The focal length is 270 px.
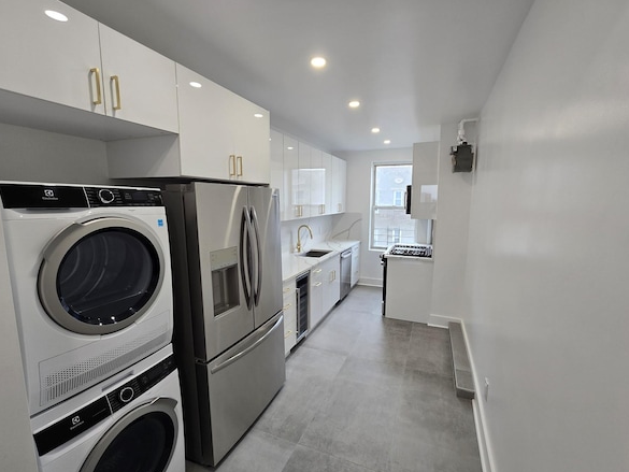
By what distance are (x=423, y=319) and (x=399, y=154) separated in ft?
9.08

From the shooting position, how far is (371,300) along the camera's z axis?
14.3 ft

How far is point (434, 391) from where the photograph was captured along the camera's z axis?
229 centimetres

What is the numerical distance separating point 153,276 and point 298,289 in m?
1.71

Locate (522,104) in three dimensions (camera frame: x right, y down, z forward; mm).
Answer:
(1052, -662, 1354)

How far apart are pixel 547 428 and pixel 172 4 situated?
2256 mm

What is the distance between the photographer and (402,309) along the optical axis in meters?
3.63

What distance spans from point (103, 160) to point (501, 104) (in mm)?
2586

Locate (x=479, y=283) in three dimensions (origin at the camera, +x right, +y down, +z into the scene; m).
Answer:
(1.37, 0.39, 2.24)

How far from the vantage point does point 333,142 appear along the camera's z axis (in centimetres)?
437

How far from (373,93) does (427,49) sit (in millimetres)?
684

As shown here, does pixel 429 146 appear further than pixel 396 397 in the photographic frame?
Yes

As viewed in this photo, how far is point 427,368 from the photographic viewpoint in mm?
2613

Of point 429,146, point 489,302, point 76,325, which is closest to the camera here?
point 76,325

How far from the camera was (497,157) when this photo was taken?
185 centimetres

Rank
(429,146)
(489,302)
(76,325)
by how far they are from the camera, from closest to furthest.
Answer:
(76,325) → (489,302) → (429,146)

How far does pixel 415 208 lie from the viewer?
353 centimetres

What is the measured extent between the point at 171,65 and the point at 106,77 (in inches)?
15.0

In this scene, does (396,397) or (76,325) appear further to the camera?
(396,397)

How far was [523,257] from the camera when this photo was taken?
1202mm

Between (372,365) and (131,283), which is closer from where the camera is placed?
(131,283)

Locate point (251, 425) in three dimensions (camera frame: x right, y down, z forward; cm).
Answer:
(-44, 134, 196)

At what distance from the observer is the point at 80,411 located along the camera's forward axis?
3.48 feet
